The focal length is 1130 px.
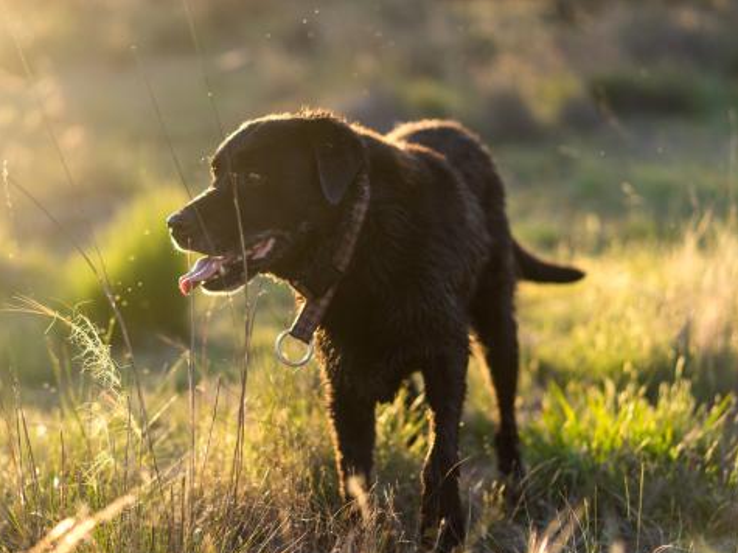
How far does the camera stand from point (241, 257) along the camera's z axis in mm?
3273

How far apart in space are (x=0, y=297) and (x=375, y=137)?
4750 millimetres

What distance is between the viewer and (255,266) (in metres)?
3.31

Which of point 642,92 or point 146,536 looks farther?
point 642,92

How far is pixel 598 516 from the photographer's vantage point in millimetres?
3893

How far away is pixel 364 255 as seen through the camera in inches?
136

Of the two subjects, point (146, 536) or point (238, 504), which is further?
point (238, 504)

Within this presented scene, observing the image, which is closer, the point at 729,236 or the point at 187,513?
the point at 187,513

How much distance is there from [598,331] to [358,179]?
109 inches

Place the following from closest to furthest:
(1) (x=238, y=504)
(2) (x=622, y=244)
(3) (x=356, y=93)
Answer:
(1) (x=238, y=504) < (2) (x=622, y=244) < (3) (x=356, y=93)

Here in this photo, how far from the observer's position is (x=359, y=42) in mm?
20027

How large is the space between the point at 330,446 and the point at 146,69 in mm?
18567

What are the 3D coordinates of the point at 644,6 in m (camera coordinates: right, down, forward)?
(4.88, -4.80, 20.63)

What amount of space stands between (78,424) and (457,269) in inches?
54.3

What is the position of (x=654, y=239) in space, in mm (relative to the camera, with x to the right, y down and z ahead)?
(2022, -257, 8184)

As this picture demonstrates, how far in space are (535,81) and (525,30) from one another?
5457 millimetres

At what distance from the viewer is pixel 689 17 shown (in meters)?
16.7

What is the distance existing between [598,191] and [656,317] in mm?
5408

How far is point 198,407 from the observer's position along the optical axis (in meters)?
4.33

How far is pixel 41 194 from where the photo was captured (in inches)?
431

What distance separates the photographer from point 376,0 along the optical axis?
2299 centimetres

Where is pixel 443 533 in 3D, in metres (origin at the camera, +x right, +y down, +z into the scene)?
(0.23, 0.80, 3.51)

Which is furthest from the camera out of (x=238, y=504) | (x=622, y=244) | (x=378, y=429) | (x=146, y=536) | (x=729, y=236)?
(x=622, y=244)
